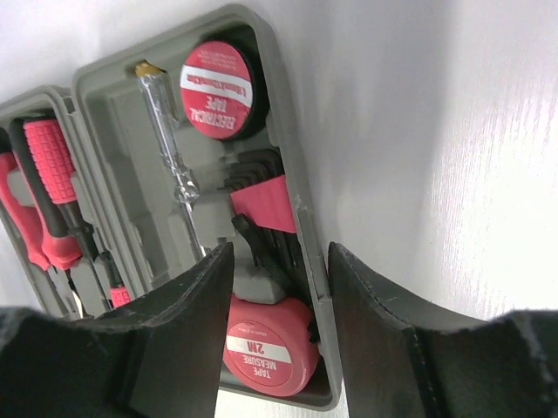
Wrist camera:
Query: Along the line the hand is pointing, how far ahead of the fingertips does the red holder at (261, 205) lie?
Result: 26mm
Query: How big is the sideways gap from the hand to the red tape measure at (266, 345), and which way?
Result: left by 6mm
Query: How much more must the gripper move forward for its fingers to be level with the red ribbed-handled screwdriver at (51, 144)?
A: 82mm B: 120mm
Result: A
Query: To center the gripper on the red ribbed-handled screwdriver at (51, 144), go left or right?
A: right B: left
Result: B
Query: Give me the range from the camera to the red tape measure at (266, 345).
A: 181mm B: 109mm
Result: A
